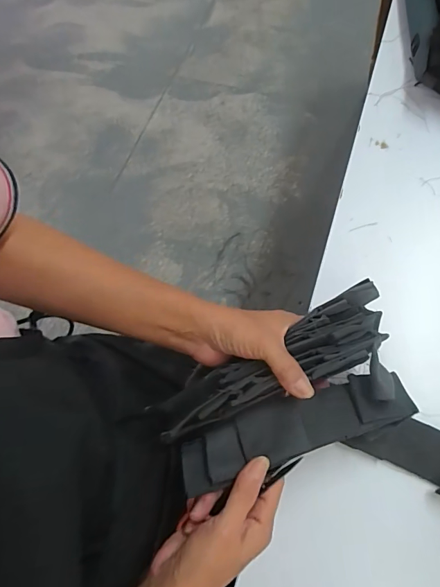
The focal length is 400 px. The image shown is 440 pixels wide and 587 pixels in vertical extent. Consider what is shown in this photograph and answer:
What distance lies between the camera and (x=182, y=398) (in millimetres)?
351

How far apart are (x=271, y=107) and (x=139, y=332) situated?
4.904ft

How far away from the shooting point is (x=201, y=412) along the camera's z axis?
33.3 cm

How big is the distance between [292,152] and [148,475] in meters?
1.319

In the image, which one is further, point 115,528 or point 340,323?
point 115,528

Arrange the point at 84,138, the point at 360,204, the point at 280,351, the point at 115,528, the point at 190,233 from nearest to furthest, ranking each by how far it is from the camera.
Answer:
1. the point at 280,351
2. the point at 115,528
3. the point at 360,204
4. the point at 190,233
5. the point at 84,138

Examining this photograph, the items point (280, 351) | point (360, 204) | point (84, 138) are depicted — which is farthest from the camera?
point (84, 138)

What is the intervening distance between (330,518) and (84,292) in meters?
0.300

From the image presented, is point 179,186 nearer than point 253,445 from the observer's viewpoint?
No

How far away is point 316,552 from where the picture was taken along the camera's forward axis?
0.375m

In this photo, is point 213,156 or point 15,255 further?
point 213,156

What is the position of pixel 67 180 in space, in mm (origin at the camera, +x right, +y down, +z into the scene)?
(-573, -471, 1699)

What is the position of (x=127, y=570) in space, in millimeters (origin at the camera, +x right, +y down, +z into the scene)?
(-67, 220, 372)

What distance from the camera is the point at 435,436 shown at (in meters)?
0.359

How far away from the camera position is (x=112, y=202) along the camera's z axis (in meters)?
1.603

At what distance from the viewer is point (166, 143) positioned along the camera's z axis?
1.648m

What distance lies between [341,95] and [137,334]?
1481 millimetres

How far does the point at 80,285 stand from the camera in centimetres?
34.9

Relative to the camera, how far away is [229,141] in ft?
5.119

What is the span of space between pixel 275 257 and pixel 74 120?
1.128 metres

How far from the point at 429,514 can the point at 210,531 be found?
8.02 inches

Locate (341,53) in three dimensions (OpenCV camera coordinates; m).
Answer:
(0.527, -1.049, 1.541)

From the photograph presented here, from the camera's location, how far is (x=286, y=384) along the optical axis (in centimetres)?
32.2
